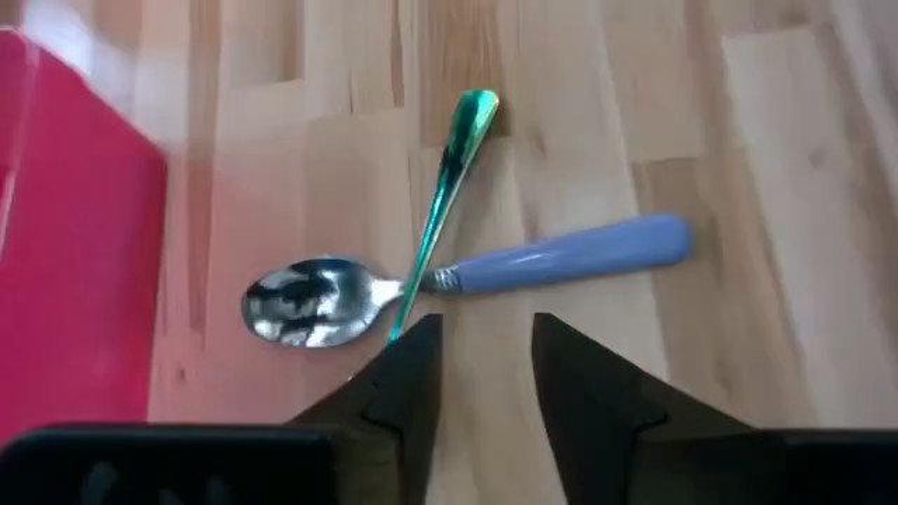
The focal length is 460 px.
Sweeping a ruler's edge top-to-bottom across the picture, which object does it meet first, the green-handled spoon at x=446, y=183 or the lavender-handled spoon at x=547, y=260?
The green-handled spoon.
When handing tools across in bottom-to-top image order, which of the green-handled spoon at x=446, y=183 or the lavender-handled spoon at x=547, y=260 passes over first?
The lavender-handled spoon.
